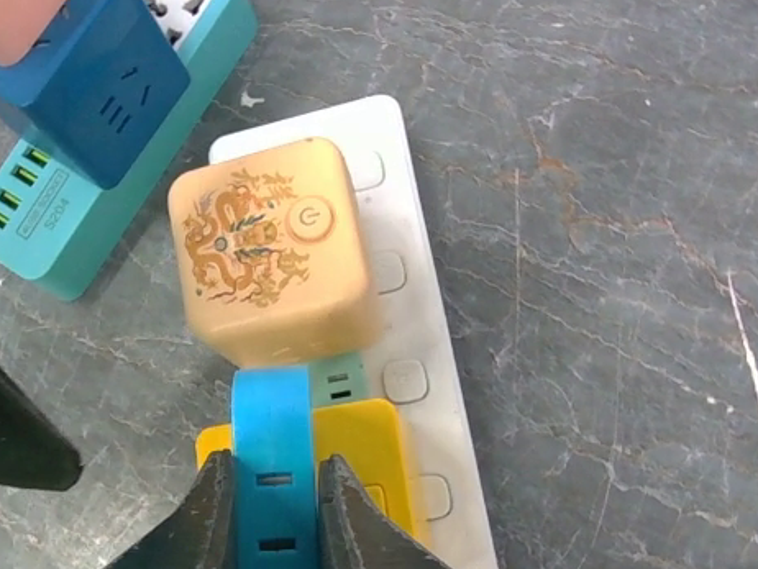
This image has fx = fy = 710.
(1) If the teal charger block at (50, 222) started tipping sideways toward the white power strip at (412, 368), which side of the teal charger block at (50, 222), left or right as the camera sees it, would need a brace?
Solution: right
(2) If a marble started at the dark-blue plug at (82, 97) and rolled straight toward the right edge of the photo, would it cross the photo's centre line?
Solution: yes
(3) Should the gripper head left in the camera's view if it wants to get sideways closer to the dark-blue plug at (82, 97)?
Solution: yes
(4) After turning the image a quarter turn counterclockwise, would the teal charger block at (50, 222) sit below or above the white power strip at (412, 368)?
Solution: below
